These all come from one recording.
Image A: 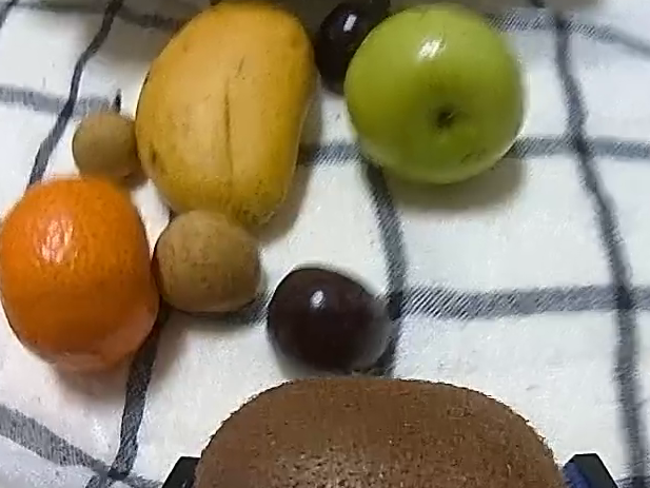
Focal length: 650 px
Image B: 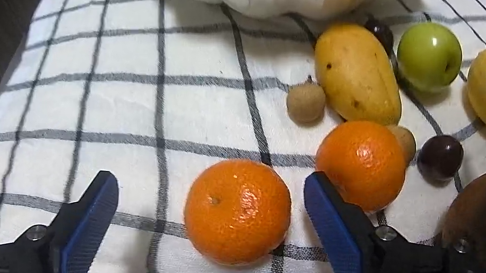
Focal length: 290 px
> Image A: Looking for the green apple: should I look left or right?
Right.
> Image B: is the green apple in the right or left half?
Right.
